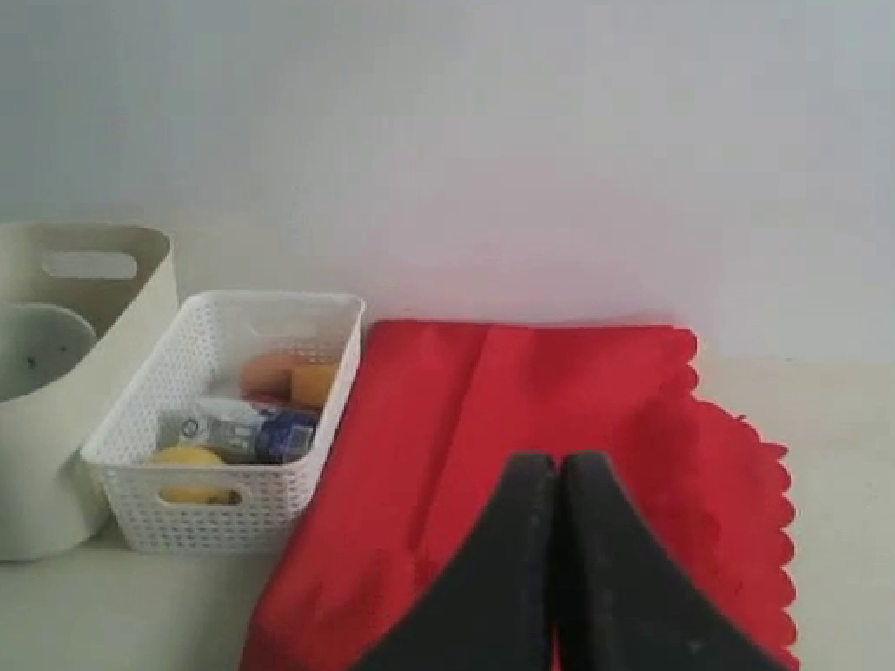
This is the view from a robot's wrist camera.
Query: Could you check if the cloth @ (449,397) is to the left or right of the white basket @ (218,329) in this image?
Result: Right.
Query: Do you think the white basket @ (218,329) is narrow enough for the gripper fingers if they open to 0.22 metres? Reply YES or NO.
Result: YES.
